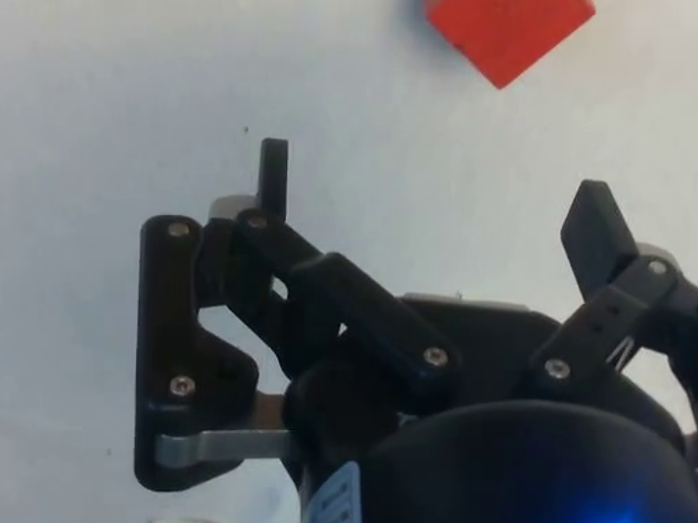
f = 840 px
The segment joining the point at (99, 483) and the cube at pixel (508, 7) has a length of 47.6cm.
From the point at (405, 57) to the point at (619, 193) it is 14.3cm.
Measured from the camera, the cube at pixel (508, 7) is 34.2cm away.
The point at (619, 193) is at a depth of 46.3cm.
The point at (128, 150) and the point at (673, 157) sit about 28.4cm from each other.
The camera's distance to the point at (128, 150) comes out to 44.5cm.
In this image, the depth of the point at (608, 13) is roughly 39.7cm.
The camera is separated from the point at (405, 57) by 41.1cm.
